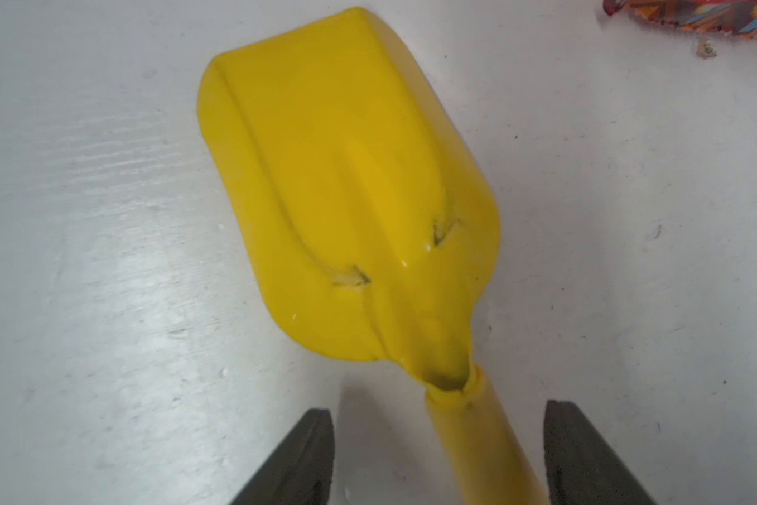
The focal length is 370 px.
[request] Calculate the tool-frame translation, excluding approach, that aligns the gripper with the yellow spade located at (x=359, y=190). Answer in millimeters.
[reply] Left: 13 millimeters, then up: 52 millimeters.
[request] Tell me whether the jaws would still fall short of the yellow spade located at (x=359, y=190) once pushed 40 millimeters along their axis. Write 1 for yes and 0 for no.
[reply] 0
